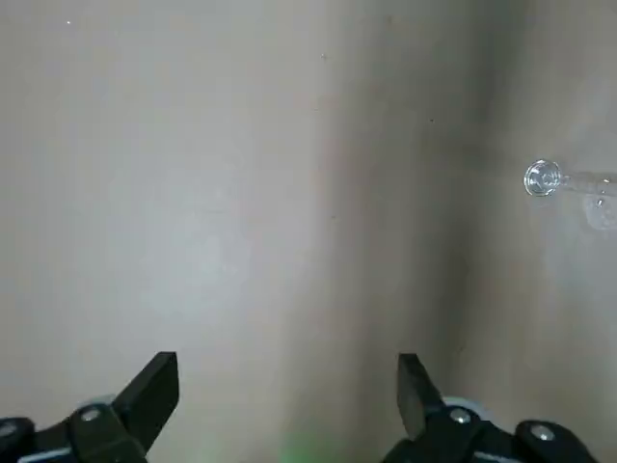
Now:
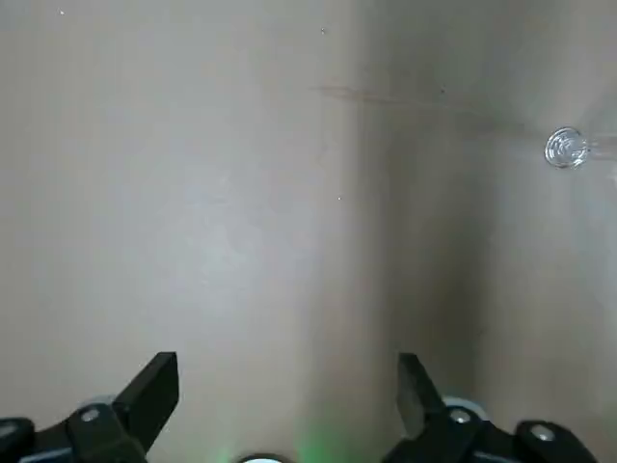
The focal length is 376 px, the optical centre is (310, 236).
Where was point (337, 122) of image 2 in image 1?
[331, 142]
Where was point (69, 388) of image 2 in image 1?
[46, 395]
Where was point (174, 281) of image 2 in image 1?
[163, 289]
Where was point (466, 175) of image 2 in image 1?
[450, 198]
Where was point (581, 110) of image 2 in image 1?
[556, 144]
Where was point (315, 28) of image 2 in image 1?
[315, 53]
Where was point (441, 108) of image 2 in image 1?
[429, 135]
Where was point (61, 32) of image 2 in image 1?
[65, 39]
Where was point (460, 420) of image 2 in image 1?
on the gripper
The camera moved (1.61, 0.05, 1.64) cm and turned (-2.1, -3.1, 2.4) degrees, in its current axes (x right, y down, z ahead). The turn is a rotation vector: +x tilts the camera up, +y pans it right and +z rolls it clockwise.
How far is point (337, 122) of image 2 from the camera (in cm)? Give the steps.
Match in image 1: (331, 142)
Lens distortion: small
Without the rotation = (331, 142) rotated by (2.1, 3.1, -2.4) degrees = (347, 126)
Shift in x = 347 − 337 = 10 px
Pixels from centre = 347 − 310 = 37 px
Depth = (focal length × move right − pixels from centre × move ahead) / shift = (376 × 1.61 − 37 × 1.64) / 10 = (605.36 − 60.68) / 10 = 544.68 / 10 = 54.5 cm
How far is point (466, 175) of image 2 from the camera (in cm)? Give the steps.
Match in image 1: (450, 198)
Lens distortion: small
Without the rotation = (450, 198) rotated by (2.1, 3.1, -2.4) degrees = (472, 177)
Shift in x = 472 − 466 = 6 px, too small to triangulate
Estimated depth ≈ 57.1 cm
